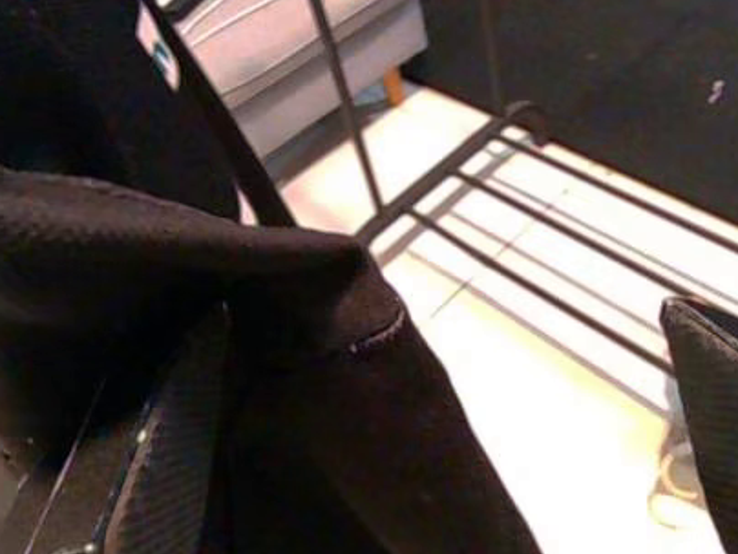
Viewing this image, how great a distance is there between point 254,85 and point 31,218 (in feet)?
3.05

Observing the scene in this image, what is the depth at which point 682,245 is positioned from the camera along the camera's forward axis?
93.9 cm

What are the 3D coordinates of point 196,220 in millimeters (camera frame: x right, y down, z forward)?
(-20, -7, 85)

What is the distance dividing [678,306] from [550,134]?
3.379ft

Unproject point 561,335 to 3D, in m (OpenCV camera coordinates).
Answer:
(0.242, 0.072, 0.929)

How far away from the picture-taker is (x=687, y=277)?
915 mm

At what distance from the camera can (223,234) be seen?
0.09 metres

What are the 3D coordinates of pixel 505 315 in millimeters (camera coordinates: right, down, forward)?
(176, 49, 955)

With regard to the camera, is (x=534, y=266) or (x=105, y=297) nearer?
(x=105, y=297)

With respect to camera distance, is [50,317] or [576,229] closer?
[50,317]

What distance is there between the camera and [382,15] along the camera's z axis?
40.15 inches

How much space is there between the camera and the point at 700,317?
0.10 metres

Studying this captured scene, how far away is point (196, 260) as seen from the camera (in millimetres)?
85

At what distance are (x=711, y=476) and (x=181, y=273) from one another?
69 millimetres

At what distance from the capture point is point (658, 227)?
3.162 feet

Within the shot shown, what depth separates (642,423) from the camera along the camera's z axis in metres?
0.87

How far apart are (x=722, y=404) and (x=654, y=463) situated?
0.84 metres

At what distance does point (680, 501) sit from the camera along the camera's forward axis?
0.81m

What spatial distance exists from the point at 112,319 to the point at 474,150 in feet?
2.99

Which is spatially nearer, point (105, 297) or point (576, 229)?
point (105, 297)
